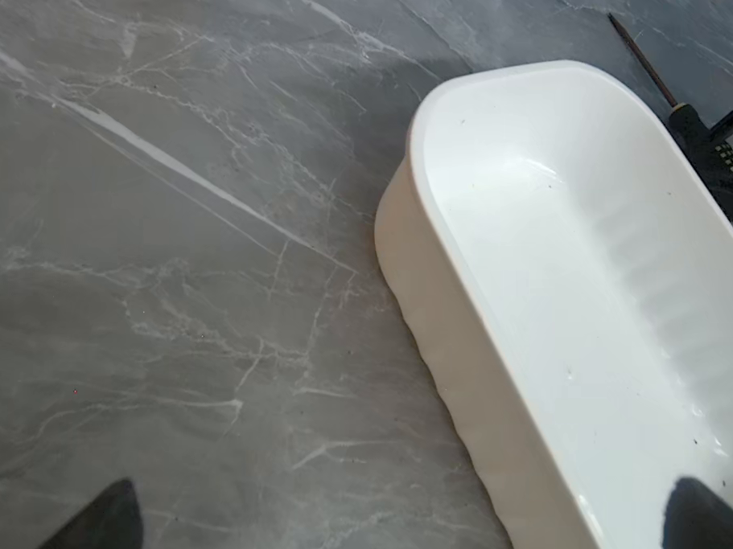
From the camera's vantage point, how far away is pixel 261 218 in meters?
0.234

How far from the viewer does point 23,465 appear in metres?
0.177

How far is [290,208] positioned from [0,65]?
0.400 feet

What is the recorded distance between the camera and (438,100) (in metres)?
0.207

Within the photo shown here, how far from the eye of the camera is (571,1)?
40.6 centimetres

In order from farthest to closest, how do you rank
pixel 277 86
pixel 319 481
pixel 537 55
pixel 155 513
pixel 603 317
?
pixel 537 55, pixel 603 317, pixel 277 86, pixel 319 481, pixel 155 513

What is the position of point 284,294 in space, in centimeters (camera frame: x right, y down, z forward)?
(-3.2, 0.6, 22.5)

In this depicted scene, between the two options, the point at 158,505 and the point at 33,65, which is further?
the point at 33,65

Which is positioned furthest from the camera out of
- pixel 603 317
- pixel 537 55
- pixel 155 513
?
pixel 537 55

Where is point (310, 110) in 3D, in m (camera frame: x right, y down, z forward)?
(-0.027, -0.077, 0.265)

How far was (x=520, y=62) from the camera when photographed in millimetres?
348

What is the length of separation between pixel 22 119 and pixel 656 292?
0.304 metres

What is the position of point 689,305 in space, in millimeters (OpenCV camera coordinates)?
(171, 15, 274)

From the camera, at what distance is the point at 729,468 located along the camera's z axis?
27.3 cm

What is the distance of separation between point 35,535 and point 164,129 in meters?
0.140

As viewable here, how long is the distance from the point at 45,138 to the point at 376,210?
0.132m

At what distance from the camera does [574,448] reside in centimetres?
24.9

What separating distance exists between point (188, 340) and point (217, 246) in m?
0.037

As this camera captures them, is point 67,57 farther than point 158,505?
Yes

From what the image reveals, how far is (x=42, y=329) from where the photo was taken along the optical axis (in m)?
0.191

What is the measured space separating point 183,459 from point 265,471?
27mm

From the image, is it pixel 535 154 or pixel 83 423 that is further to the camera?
pixel 535 154

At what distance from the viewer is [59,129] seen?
0.217 meters
